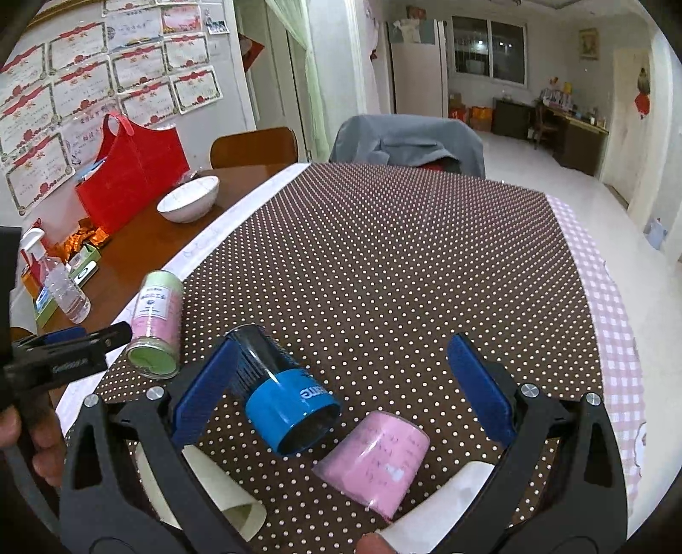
What is the distance between the camera and pixel (474, 115) in cm?
=> About 356.2 centimetres
Under 10 centimetres from the camera, pixel (214, 314)? Answer yes or no.
=> No
How far is pixel (491, 245) from me, looking through this camera in cm?
=> About 35.4 centimetres
Need depth of pixel (279, 297) from the camera. Use cm.
=> About 32.6 centimetres
Work out how far pixel (244, 281) is from the camera's viewpoint. Use cm.
=> About 35.6 centimetres
What's nearer the camera in this picture, pixel (375, 120) or pixel (310, 150)?
=> Pixel (375, 120)
Please determine how far apart pixel (310, 150) and pixel (244, 281) are. Use cm.
=> About 216.7 centimetres
how far pixel (279, 297) from pixel (474, 115)
Use cm.
=> About 472.1 centimetres
